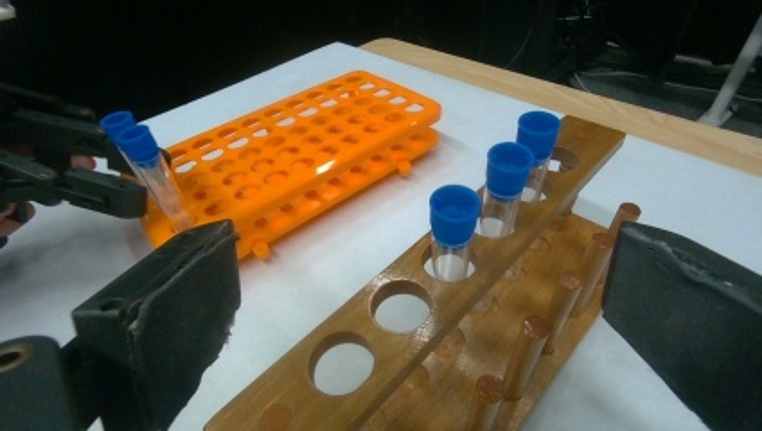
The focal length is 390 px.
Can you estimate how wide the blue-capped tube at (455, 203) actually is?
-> 1.3cm.
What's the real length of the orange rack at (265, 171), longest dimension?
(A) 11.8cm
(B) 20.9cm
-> (B)
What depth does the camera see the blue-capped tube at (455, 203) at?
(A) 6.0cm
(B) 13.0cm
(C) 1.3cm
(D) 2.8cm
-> (B)
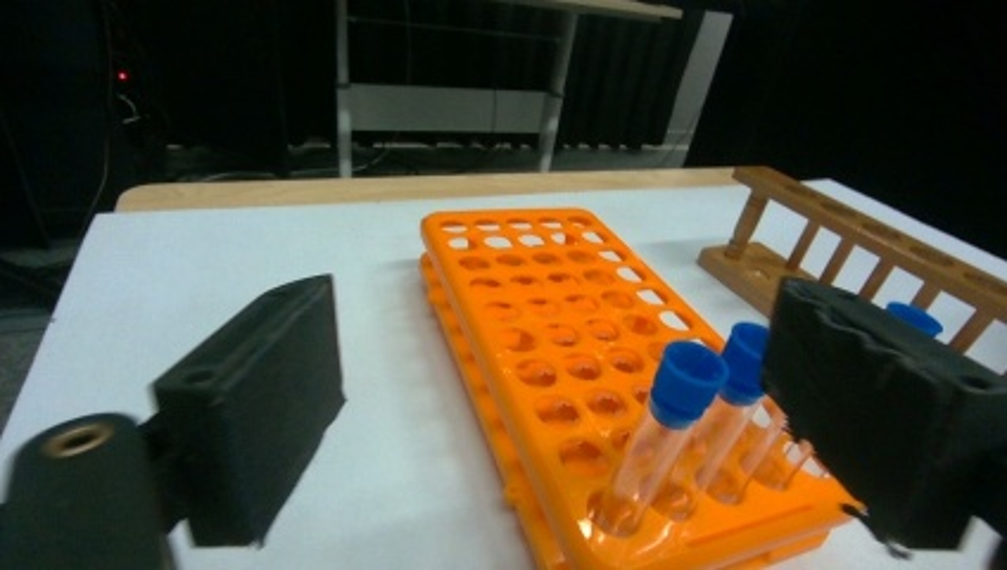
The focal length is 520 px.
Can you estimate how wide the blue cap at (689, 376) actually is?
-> 1.4cm.
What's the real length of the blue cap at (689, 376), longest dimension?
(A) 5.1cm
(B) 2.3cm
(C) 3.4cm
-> (B)
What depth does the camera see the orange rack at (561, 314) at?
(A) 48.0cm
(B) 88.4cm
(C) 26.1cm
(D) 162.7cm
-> (C)
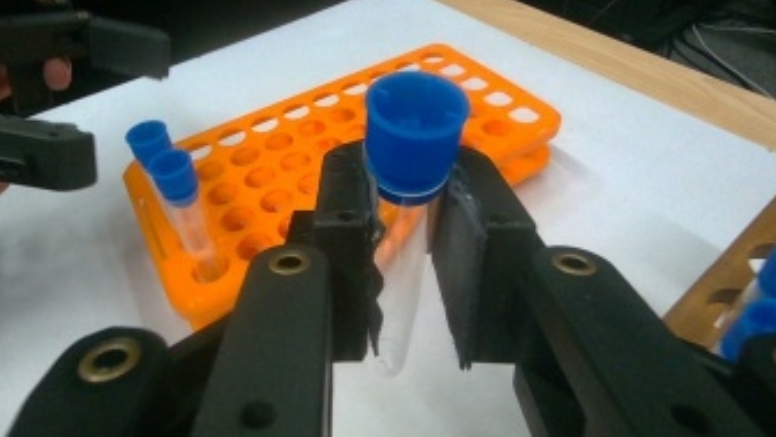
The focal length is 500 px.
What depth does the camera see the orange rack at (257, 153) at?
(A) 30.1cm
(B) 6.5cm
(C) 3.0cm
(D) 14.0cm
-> (A)
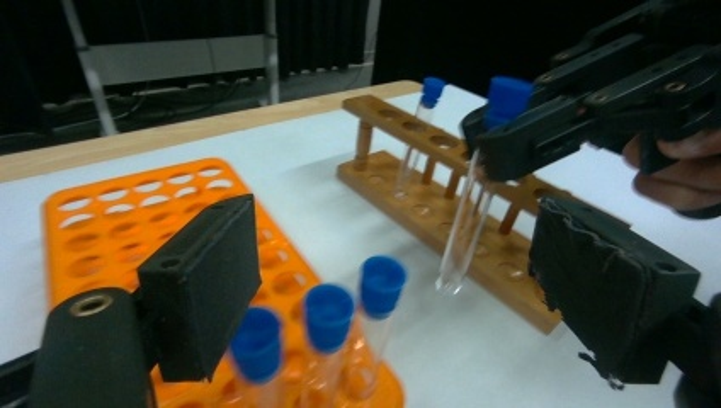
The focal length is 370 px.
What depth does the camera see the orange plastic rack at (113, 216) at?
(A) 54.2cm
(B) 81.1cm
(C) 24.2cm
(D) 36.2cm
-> (C)
